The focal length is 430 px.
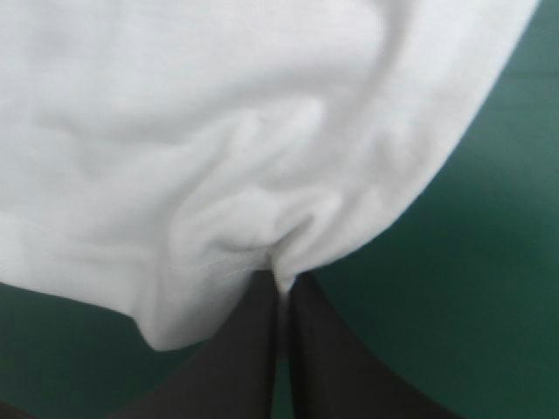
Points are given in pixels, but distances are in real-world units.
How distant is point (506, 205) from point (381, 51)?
4.4 cm

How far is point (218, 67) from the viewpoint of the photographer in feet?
0.32

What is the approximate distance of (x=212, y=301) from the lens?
0.397ft

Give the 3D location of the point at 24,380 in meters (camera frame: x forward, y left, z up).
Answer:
(0.151, 0.088, -0.066)

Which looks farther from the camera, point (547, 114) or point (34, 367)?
point (34, 367)

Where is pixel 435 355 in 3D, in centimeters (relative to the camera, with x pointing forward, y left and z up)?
(11.6, -4.2, -4.4)

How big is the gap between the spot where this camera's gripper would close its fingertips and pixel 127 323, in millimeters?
50

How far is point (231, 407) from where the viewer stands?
61mm

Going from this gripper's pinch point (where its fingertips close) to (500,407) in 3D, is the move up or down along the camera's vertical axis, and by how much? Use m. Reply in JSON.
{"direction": "down", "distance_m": 0.027}

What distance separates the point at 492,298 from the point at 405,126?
0.05m

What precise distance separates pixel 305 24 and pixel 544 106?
0.168 ft

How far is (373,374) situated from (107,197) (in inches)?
3.08

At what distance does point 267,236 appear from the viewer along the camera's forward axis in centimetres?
10.9

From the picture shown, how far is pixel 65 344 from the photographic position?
141mm

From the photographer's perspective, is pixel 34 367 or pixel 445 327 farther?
pixel 34 367

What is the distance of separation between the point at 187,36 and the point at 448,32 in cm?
5.5

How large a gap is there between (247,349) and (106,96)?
2.63 inches

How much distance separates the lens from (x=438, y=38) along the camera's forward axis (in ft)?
0.29

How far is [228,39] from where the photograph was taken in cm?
9.5

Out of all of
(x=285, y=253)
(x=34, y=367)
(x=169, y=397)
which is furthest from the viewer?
(x=34, y=367)

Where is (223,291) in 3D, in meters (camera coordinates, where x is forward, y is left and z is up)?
(0.120, 0.015, -0.028)

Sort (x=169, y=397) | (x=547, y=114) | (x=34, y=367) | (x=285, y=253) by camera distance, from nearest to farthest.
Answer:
(x=169, y=397)
(x=547, y=114)
(x=285, y=253)
(x=34, y=367)

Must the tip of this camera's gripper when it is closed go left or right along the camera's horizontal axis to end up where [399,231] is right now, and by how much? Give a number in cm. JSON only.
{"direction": "right", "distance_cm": 2.8}

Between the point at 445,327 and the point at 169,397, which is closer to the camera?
the point at 169,397

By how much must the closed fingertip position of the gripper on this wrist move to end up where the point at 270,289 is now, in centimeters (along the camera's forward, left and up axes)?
(-1.7, 0.3, 0.8)

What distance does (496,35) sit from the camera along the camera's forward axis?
0.281ft

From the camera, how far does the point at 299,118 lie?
9.9cm
